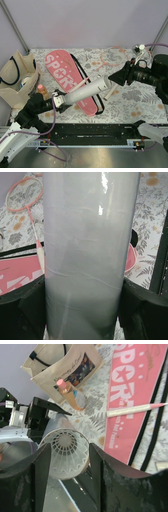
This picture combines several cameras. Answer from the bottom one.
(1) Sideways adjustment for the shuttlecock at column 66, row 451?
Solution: Left by 0.4 cm.
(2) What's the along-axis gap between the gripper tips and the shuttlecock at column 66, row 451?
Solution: About 2.1 cm.
